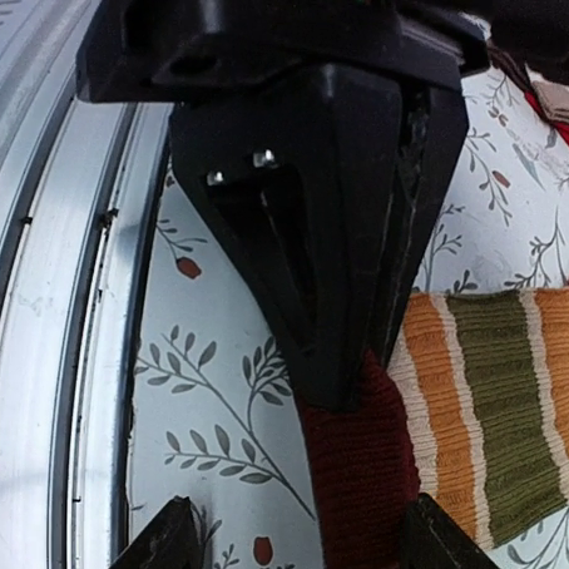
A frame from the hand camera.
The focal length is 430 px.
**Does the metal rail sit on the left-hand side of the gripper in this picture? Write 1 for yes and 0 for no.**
1

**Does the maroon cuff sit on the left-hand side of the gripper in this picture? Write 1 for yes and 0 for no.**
0

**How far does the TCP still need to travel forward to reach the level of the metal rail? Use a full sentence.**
In the pointing direction, the distance still to close between the jaws and the metal rail is 38mm.

